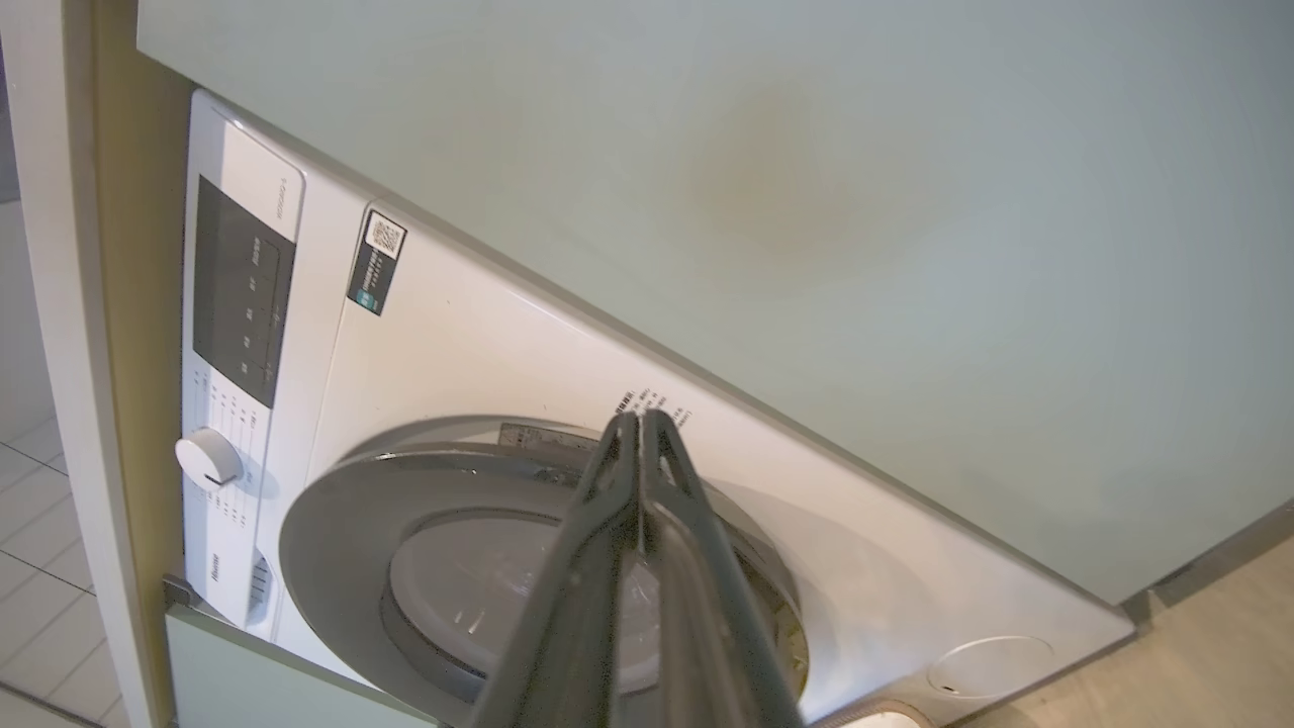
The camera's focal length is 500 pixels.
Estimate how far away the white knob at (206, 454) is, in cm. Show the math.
True size ~ 5.0 cm
Edge pixels: (195, 431), (222, 485)
Size in the image = sqrt((222 - 195)**2 + (485 - 431)**2) = 60 px
Distance = focal length * true size / size in the image = 500 * 5.0 / 60 = 41.7 cm
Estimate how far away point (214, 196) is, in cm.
29.2
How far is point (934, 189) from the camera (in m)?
0.245
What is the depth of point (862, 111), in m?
0.231
